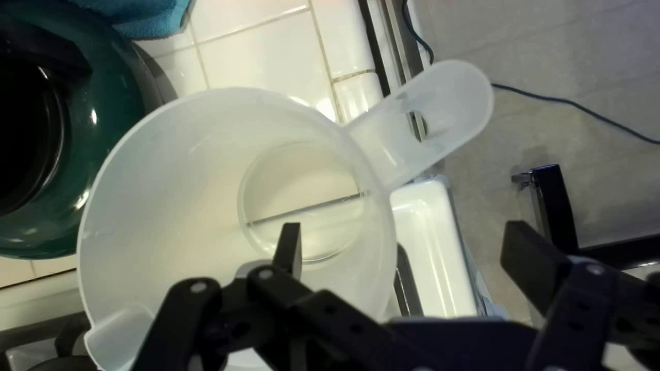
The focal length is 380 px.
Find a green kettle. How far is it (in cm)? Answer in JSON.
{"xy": [79, 88], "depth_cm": 27.1}
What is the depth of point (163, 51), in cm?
35.0
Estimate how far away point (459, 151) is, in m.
1.24
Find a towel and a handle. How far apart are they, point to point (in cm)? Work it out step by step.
Towel: pixel (143, 18), depth ~ 33.2 cm
Handle: pixel (447, 93), depth ~ 13.9 cm
Difference across the image ~ 23.8 cm
Depth difference = 33.2 - 13.9 = 19.3 cm
Distance = sqrt(difference across the image**2 + depth difference**2) = sqrt(23.8**2 + 19.3**2) = 30.6 cm
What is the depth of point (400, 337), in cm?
8.0
